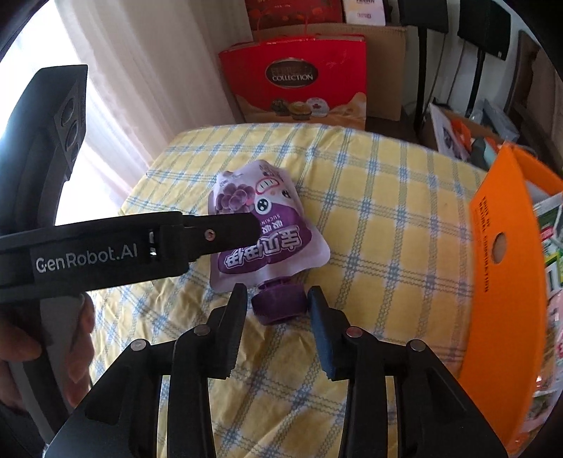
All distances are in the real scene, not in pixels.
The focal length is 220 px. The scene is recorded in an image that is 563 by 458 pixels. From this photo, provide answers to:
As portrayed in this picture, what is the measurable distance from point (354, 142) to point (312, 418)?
226mm

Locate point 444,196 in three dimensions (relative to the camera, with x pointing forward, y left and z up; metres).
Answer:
(0.142, -0.145, 0.032)

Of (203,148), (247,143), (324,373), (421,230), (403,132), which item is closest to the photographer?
(324,373)

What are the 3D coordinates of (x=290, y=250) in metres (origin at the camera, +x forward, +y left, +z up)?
(0.132, -0.009, -0.010)

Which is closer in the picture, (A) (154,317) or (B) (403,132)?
(A) (154,317)

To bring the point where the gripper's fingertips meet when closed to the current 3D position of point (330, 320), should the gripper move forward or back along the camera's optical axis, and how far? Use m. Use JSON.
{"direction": "back", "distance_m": 0.040}

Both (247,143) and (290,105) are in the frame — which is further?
(290,105)

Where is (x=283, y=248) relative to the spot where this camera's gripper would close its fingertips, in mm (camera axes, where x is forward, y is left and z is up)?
(3, -4, 28)

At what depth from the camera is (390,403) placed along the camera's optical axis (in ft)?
0.281

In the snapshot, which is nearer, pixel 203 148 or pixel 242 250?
pixel 242 250

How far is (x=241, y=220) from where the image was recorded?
0.379 feet

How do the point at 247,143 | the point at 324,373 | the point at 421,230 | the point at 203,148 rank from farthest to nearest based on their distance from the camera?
the point at 203,148
the point at 247,143
the point at 421,230
the point at 324,373

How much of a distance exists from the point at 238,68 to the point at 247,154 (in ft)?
1.149

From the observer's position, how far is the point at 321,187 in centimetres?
17.2

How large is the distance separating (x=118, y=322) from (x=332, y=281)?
19.1cm

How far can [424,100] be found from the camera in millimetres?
507

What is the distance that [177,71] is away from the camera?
0.847 ft

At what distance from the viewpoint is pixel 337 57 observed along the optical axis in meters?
0.304

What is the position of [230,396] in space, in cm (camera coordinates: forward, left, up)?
(10.7, 2.9, -10.2)

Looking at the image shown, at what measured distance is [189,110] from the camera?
1.040 feet

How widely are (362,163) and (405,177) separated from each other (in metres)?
0.041

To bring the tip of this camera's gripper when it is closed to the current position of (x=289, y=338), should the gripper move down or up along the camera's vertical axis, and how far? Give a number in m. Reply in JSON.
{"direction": "down", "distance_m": 0.027}

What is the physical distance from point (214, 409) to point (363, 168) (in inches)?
8.63

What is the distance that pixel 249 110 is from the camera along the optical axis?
0.498 meters

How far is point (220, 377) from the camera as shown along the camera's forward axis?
0.065 m

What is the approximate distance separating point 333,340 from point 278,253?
0.066m

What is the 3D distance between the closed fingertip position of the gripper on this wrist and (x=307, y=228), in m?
0.045
